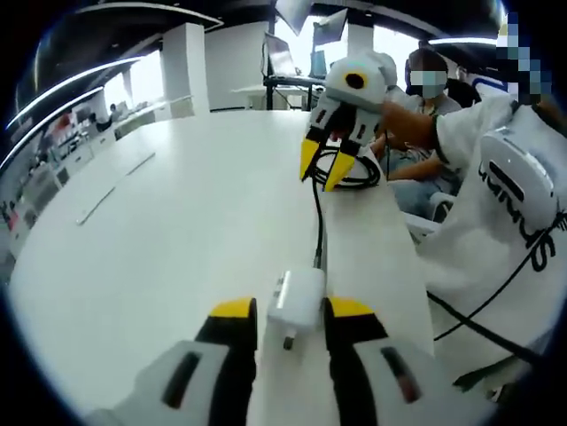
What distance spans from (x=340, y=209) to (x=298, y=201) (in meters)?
0.06

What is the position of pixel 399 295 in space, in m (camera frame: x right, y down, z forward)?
(0.112, 0.083, 0.149)

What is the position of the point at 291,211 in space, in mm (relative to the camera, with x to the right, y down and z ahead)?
(5, -1, 240)

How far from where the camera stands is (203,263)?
17.9cm

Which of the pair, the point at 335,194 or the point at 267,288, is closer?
the point at 267,288

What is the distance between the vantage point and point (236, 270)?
176 mm

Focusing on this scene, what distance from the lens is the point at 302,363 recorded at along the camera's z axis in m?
0.11

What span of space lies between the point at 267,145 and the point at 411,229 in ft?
1.55

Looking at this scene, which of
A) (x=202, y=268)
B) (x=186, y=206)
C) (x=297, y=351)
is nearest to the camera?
(x=297, y=351)

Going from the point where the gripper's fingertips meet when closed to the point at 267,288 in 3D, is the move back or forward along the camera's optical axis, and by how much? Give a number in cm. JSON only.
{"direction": "forward", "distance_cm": 3.8}

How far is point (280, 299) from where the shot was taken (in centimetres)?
10.2

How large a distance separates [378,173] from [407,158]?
723 mm

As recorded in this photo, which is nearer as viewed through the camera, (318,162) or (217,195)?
(217,195)

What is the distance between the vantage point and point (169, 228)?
0.701 feet

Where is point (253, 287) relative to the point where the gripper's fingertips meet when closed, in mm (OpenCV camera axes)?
(-29, 20, 38)

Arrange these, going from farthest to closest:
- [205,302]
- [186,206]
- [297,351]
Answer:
[186,206] → [205,302] → [297,351]

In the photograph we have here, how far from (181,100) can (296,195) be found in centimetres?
404.2

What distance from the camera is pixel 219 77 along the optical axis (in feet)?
11.96

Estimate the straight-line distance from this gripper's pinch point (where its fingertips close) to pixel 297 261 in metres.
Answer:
0.06

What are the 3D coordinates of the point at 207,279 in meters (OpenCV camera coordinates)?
(-0.080, 0.066, 0.166)

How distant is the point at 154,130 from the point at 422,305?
3.384 feet

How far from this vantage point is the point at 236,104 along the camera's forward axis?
4.12 metres

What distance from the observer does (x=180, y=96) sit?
10.424 feet

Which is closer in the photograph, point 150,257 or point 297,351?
point 297,351

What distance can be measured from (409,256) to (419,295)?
0.166ft

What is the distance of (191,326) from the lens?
5.04 inches

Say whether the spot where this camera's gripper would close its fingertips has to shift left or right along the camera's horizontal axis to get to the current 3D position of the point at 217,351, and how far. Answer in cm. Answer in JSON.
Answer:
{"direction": "left", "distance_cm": 2.5}
